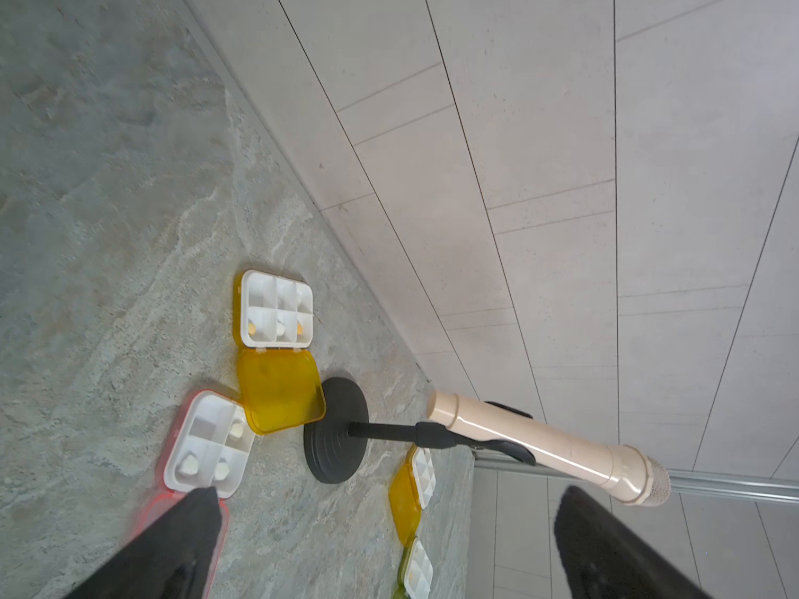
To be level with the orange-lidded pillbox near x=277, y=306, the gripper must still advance 23.2 cm.
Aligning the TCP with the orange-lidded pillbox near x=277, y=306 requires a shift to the left.
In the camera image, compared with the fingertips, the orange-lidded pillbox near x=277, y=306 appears higher.
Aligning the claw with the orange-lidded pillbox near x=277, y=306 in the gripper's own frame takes 10.2 cm left and 7.0 cm down.
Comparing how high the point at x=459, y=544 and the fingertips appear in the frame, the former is lower.
